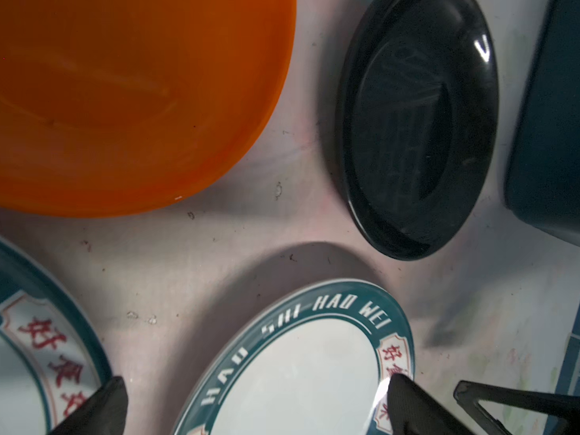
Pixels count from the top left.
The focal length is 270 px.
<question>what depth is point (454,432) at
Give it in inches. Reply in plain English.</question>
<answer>From where the picture was taken, point (454,432) is about 2.7 inches away.</answer>
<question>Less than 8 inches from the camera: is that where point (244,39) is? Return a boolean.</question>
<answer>true</answer>
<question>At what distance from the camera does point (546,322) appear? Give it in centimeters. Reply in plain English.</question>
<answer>Point (546,322) has a depth from the camera of 41.9 centimeters.</answer>
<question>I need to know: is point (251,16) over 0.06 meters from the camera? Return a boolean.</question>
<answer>true</answer>
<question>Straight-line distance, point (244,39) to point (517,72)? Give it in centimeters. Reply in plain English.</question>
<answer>Point (244,39) and point (517,72) sit about 26.1 centimeters from each other.</answer>
